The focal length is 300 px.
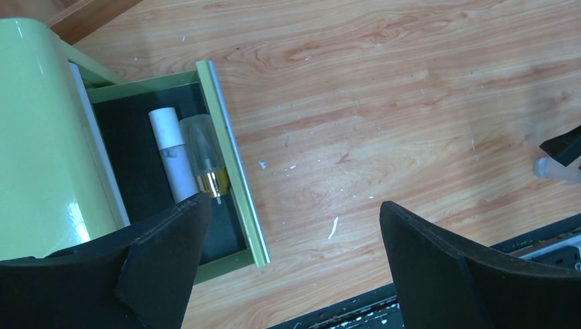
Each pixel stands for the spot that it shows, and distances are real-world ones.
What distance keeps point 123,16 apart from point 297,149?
0.903 ft

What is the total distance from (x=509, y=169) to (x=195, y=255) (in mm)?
527

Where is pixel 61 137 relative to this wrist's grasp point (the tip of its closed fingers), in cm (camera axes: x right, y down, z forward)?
(-15.9, -3.9, 5.0)

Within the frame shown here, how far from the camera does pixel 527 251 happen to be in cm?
49.6

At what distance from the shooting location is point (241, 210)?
33.7cm

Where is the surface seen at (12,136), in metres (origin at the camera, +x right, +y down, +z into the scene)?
(-0.183, -0.020, 0.190)

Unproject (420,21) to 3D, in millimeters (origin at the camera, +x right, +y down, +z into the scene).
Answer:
(186, -218, 438)

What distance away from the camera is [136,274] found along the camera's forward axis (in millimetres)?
83

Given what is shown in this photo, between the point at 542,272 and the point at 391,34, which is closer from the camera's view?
the point at 542,272

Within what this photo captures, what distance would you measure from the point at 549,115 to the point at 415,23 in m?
0.281

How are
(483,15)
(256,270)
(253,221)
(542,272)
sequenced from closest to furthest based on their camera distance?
(542,272)
(253,221)
(256,270)
(483,15)

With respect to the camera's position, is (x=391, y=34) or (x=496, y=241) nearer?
(x=391, y=34)

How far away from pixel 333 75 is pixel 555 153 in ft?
1.061

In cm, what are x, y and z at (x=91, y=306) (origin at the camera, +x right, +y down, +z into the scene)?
(-4.5, 3.1, 6.5)

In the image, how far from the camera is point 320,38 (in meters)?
0.411

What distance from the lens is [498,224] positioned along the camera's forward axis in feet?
1.574

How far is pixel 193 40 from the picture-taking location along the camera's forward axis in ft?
1.247

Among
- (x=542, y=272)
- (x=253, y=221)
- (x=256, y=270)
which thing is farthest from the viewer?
(x=256, y=270)

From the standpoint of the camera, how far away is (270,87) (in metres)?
0.402

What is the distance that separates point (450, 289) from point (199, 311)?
395 mm

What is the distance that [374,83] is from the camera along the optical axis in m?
0.429

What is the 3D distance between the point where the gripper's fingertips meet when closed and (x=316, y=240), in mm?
289

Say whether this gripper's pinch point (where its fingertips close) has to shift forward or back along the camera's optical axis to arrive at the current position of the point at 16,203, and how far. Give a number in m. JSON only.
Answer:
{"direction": "forward", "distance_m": 0.041}

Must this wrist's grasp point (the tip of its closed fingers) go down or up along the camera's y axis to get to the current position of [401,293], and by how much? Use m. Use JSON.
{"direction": "down", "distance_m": 0.031}

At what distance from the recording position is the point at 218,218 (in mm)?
386
